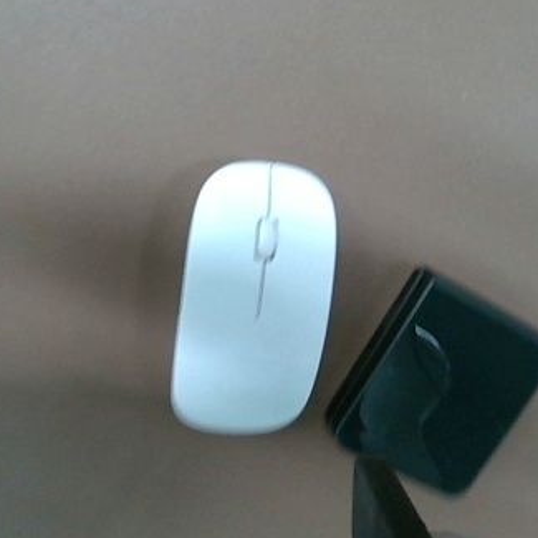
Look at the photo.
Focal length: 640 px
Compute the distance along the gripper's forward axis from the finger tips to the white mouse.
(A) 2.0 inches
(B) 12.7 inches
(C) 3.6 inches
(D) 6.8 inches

C

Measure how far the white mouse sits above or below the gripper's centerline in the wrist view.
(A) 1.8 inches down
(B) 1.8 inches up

B

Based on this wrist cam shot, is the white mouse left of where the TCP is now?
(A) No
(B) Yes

A

